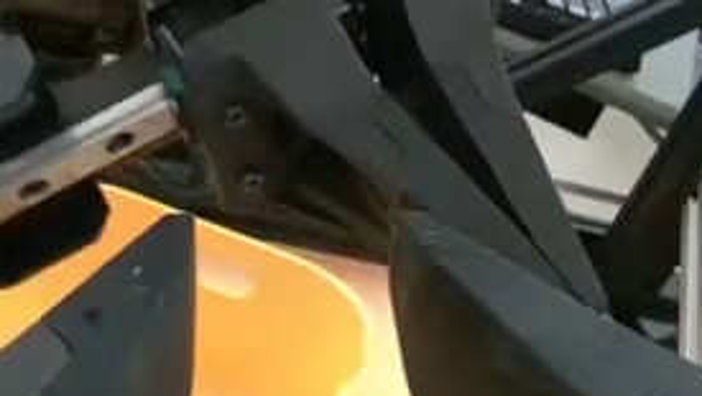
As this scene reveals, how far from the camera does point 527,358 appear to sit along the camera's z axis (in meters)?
0.074

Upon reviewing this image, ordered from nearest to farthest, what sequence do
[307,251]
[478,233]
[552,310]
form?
[552,310] → [478,233] → [307,251]

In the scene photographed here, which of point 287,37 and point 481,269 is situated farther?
point 287,37

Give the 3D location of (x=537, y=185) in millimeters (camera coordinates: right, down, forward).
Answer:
(32, -3, 155)

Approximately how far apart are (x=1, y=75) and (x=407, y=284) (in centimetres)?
9.3

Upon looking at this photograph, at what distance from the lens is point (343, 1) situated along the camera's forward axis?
0.176 metres

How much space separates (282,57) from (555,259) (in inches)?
2.37

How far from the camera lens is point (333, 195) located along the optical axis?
0.168 metres

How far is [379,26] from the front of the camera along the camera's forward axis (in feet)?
0.563

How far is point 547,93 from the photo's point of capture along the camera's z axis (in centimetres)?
43.6

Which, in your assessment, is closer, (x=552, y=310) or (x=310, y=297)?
(x=552, y=310)

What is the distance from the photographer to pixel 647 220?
498mm

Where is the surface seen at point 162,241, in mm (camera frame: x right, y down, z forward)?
(-22, 5, 95)

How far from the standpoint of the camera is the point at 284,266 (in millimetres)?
319

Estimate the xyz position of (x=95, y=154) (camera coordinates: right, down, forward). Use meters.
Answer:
(-0.053, -0.009, 0.167)

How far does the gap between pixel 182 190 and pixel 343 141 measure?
0.304 metres

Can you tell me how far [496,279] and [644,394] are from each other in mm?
24

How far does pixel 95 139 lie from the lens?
0.164 m

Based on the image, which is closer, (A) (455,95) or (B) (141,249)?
(B) (141,249)

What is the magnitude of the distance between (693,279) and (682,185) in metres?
0.050

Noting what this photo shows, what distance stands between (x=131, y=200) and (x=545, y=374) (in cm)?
26.9

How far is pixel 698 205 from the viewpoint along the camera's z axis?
48.4 cm

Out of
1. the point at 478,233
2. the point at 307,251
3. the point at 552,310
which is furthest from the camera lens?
the point at 307,251
